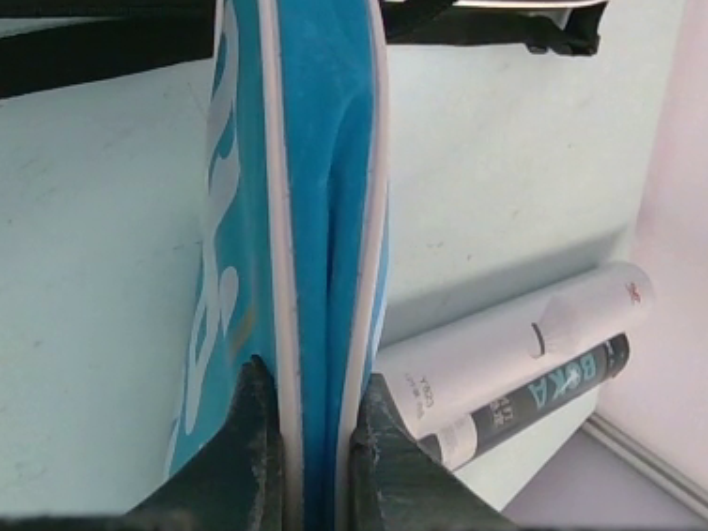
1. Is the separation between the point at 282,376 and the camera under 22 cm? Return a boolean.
True
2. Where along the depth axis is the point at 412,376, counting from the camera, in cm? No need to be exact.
46 cm.
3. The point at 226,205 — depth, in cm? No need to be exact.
15 cm.
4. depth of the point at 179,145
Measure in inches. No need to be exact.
12 in.
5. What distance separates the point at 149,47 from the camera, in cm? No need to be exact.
26 cm.
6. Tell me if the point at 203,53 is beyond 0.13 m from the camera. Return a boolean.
True
